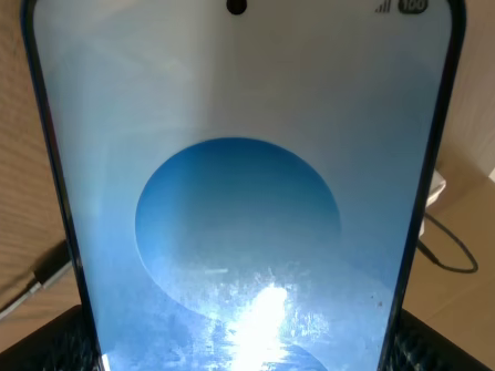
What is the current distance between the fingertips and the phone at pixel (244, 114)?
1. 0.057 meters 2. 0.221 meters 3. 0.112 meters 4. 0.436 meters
1
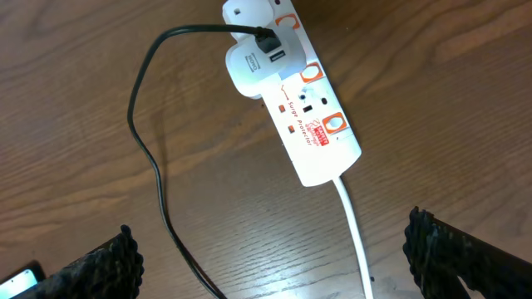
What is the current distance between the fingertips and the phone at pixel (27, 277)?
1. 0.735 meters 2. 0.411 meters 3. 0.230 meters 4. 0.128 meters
2
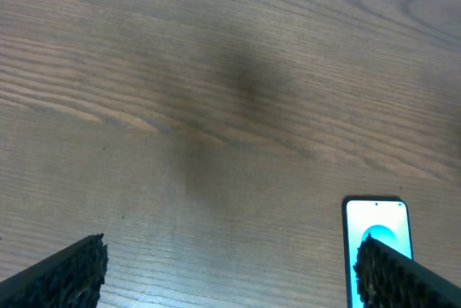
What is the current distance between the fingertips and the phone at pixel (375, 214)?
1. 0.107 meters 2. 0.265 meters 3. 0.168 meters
2
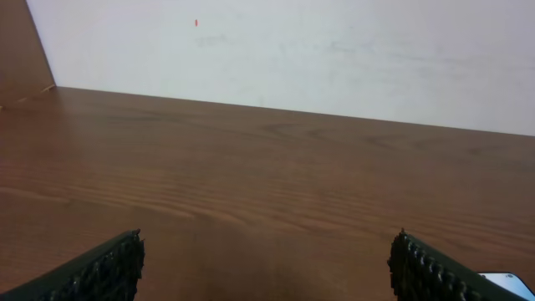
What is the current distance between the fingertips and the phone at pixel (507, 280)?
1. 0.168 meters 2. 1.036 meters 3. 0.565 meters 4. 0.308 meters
4
